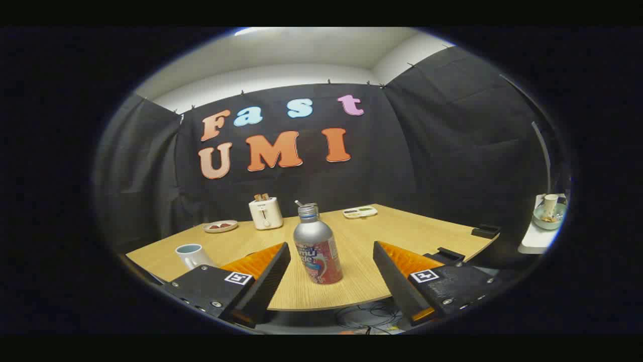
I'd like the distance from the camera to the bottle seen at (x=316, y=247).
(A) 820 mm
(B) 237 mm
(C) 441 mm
B
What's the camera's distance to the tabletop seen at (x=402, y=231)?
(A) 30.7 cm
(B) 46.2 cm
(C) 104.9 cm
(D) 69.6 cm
B
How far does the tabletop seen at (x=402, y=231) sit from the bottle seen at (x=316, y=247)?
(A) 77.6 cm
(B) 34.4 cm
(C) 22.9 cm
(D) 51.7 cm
B
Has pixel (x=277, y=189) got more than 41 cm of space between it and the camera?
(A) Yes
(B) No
A
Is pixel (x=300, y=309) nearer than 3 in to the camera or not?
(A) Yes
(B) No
B
